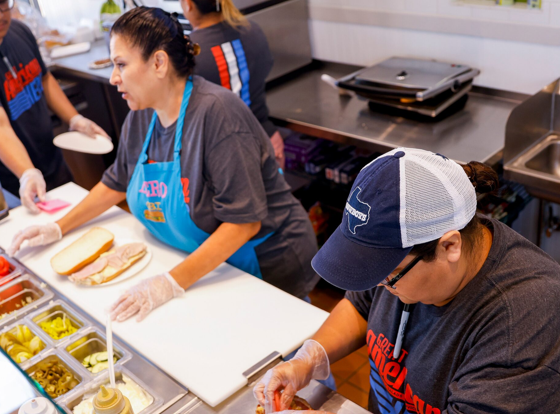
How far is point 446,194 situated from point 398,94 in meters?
2.33

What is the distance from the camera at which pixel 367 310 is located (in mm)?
1749

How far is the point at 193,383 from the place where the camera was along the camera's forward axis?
5.56 ft

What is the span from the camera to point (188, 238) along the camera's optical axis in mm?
2302

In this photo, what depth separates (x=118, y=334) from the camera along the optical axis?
1939mm

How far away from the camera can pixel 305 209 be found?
4319 mm

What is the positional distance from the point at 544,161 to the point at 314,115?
4.29 feet

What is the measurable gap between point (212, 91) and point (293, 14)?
7.45ft

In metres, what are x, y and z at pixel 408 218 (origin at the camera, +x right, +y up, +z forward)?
(0.24, -0.02, 1.16)

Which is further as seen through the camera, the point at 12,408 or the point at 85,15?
the point at 85,15

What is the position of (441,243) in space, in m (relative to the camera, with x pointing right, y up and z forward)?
(0.32, -0.07, 1.22)

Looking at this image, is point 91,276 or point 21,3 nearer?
point 91,276

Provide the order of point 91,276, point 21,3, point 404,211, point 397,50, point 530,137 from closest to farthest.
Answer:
point 404,211 < point 91,276 < point 530,137 < point 397,50 < point 21,3

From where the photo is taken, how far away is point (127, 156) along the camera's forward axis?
2.51 metres

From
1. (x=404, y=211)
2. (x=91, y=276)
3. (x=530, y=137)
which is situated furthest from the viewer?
(x=530, y=137)

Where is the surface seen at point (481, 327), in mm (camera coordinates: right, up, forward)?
(410, -247, 1254)

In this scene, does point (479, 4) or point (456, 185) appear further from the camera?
point (479, 4)

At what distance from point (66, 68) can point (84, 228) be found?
2.81 meters

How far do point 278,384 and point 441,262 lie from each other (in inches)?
23.3

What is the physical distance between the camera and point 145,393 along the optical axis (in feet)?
5.62

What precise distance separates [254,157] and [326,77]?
1.75 meters

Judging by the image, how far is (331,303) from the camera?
3990 mm
